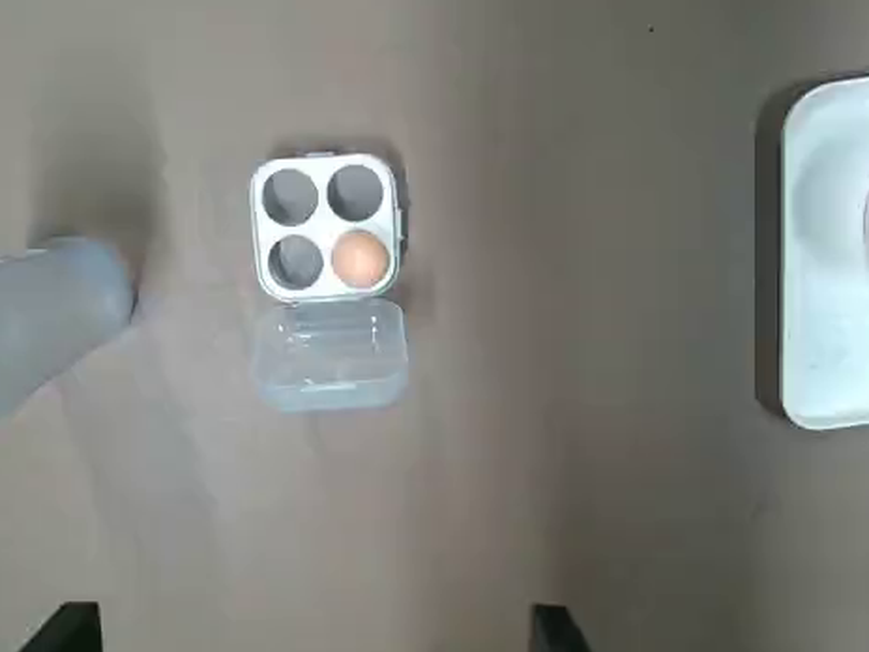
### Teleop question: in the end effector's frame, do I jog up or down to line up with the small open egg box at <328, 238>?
Move up.

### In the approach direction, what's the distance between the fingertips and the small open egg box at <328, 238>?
Around 38.3cm to go.

